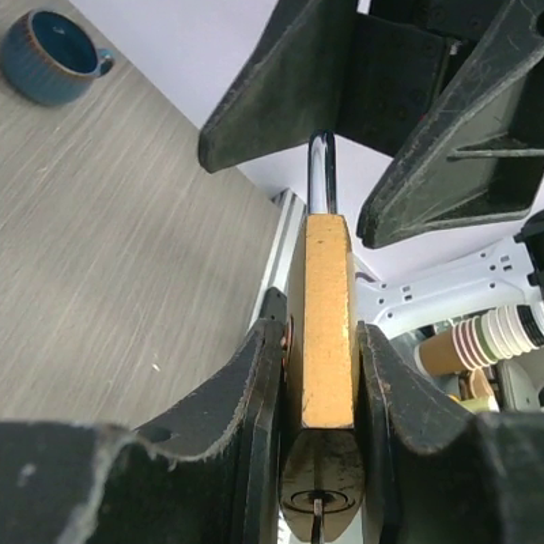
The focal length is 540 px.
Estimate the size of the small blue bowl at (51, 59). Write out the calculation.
Actual span: about 9.3 cm
Opposite edges: (23, 93), (79, 25)
Span in pixels = sqrt((79 - 23)^2 + (93 - 25)^2) = 88 px
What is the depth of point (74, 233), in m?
0.524
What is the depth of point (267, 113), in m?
0.174
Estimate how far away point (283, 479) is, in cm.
10.8
